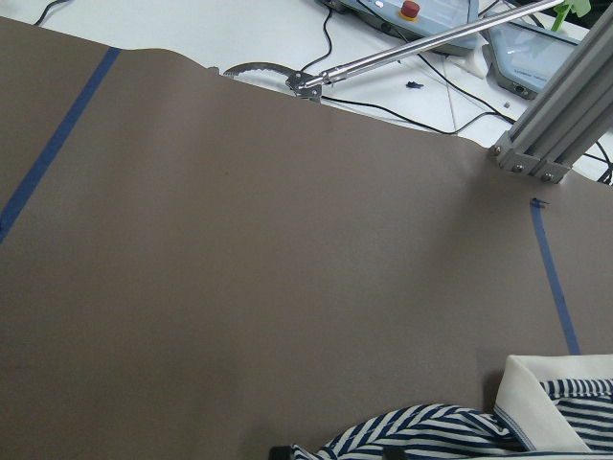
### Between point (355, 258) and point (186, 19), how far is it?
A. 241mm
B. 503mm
B. 503mm

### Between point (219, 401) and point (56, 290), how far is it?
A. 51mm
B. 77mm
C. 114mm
C. 114mm

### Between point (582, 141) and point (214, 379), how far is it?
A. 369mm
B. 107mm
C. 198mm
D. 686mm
A. 369mm

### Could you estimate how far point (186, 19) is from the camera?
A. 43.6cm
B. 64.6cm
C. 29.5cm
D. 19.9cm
B. 64.6cm

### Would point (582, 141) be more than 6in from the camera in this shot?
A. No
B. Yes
B. Yes

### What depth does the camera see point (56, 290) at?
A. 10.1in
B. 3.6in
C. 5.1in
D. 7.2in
A. 10.1in

